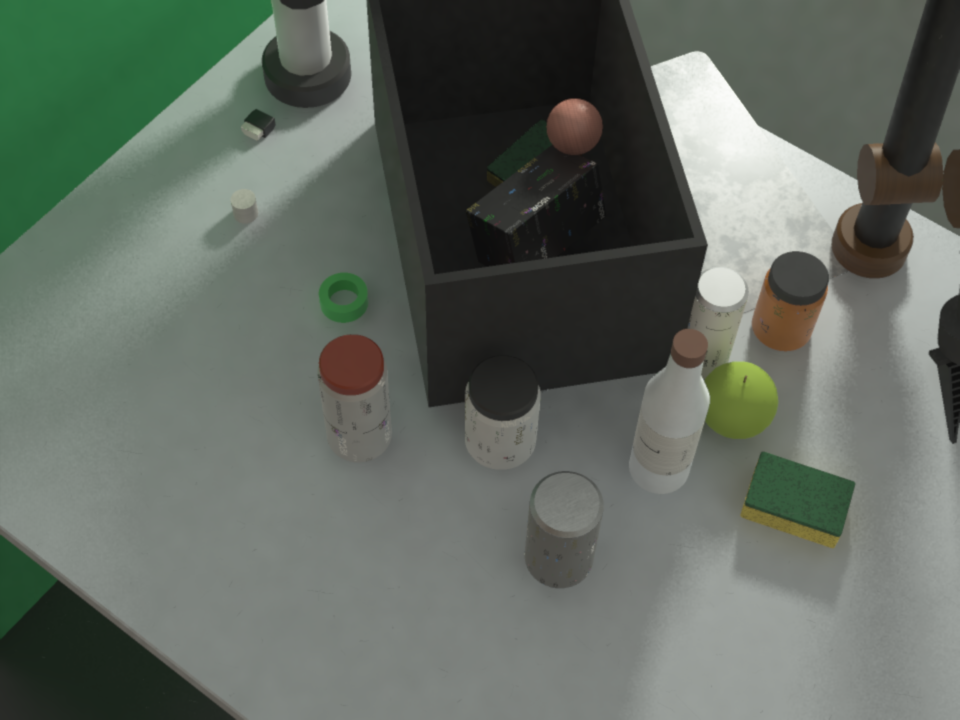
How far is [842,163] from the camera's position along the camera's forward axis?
7.262 ft

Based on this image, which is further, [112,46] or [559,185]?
[112,46]

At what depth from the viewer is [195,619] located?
1393 millimetres

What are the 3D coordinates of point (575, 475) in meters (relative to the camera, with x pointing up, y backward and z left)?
(-0.104, -1.340, -0.086)

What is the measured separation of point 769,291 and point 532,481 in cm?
30.5

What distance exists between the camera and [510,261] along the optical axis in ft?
4.930

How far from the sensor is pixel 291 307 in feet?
5.169

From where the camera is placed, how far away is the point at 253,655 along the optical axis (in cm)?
137.5

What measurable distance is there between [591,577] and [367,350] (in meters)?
0.304

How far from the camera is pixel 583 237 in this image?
162.4 cm

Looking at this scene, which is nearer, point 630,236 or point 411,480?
point 411,480

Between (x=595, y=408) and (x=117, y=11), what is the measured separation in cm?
70.9

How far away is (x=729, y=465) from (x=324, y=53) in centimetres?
65.1

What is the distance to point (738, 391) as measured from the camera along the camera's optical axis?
1.448 m

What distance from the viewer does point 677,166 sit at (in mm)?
1401

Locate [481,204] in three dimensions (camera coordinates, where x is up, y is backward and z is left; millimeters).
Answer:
(157, -1509, -2)

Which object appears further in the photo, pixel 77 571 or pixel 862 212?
pixel 862 212
